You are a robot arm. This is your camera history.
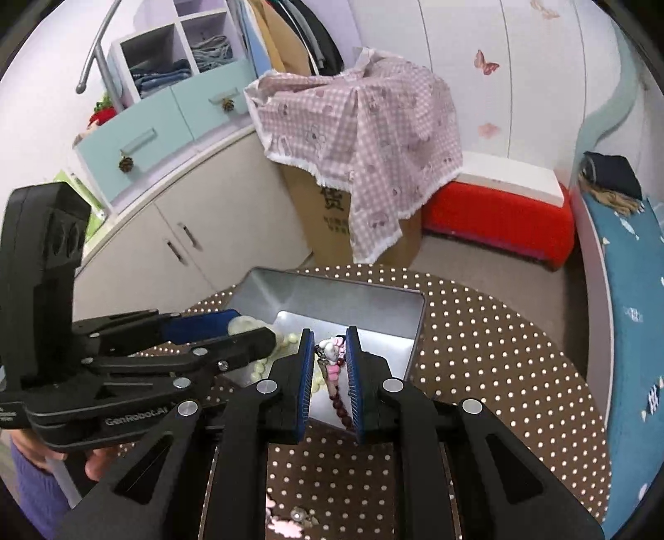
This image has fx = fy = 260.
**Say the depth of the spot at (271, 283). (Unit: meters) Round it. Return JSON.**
{"result_m": 0.22}

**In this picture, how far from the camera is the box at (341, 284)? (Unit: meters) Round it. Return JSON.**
{"result_m": 0.18}

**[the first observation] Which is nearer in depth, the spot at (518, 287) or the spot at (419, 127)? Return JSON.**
{"result": "spot at (419, 127)"}

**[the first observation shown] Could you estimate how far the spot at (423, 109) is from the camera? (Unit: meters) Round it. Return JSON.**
{"result_m": 0.76}

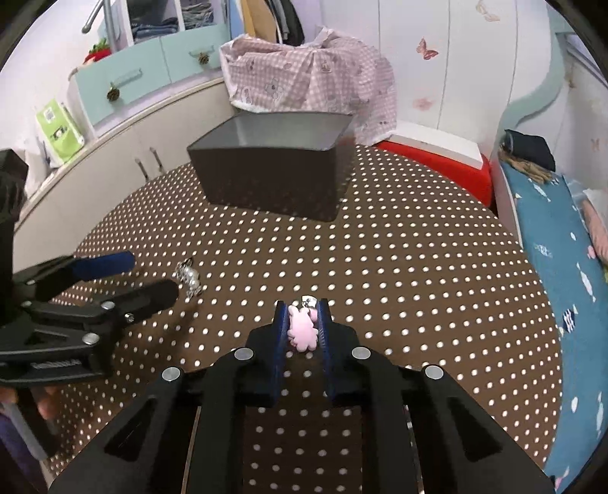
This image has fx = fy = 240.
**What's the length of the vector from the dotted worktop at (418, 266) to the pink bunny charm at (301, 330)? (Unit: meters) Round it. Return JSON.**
{"result_m": 0.10}

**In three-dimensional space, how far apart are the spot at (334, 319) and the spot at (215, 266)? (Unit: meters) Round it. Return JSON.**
{"result_m": 0.10}

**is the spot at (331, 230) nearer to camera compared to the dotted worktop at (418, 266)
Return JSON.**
{"result": false}

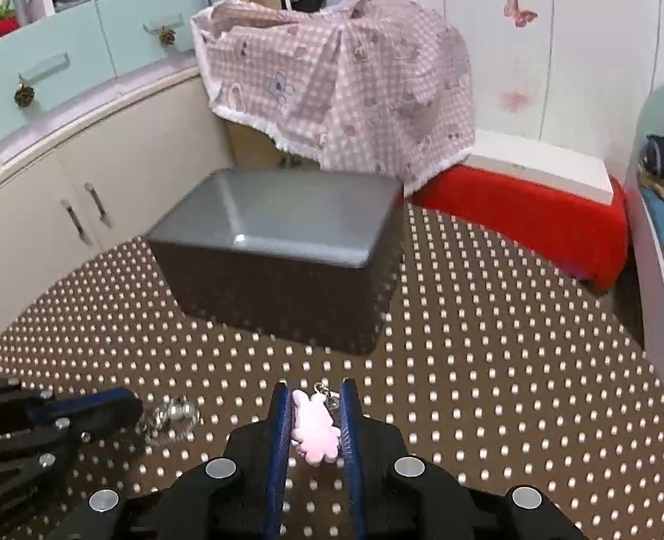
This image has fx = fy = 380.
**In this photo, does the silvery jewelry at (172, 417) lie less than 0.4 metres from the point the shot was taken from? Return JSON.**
{"result": true}

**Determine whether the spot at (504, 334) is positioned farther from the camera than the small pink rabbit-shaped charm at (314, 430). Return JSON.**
{"result": true}

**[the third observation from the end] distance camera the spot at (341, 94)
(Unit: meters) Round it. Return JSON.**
{"result_m": 0.57}

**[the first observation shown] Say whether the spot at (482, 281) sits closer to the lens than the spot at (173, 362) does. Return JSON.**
{"result": false}

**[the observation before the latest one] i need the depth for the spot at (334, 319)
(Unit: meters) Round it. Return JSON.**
{"result_m": 0.14}

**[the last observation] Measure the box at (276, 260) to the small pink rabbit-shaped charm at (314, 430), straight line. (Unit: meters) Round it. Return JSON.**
{"result_m": 0.09}

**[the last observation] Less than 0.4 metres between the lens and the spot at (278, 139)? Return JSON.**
{"result": false}

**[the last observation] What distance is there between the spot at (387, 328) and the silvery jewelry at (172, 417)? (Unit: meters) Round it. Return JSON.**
{"result_m": 0.14}

